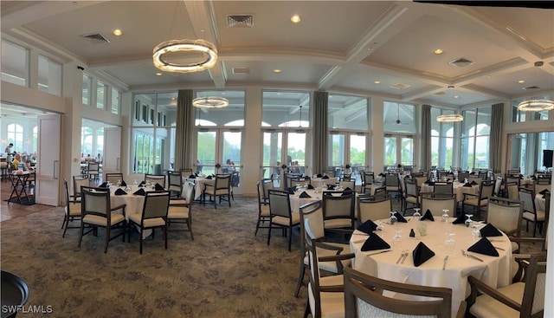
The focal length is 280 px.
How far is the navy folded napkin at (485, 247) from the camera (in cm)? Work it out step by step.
Edges: (467, 248), (499, 255)
Real span ≈ 26.6 cm
Apparent span = √((499 - 467)² + (255 - 248)²) = 33 px
Distance = focal length × real span / apparent span = 280 × 26.6 / 33 = 225.7 cm
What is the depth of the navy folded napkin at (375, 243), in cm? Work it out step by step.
Edges: (360, 249), (390, 246)
Real span ≈ 26.1 cm
Apparent span = √((390 - 360)² + (249 - 246)²) = 30 px
Distance = focal length × real span / apparent span = 280 × 26.1 / 30 = 243.6 cm
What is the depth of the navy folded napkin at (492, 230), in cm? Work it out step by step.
Edges: (479, 233), (501, 232)
Real span ≈ 21.1 cm
Apparent span = √((501 - 479)² + (233 - 232)²) = 22 px
Distance = focal length × real span / apparent span = 280 × 21.1 / 22 = 268.5 cm
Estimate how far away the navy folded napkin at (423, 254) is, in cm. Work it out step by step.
Edges: (429, 248), (413, 265)
Real span ≈ 18.0 cm
Apparent span = √((429 - 413)² + (265 - 248)²) = 23 px
Distance = focal length × real span / apparent span = 280 × 18.0 / 23 = 219.1 cm
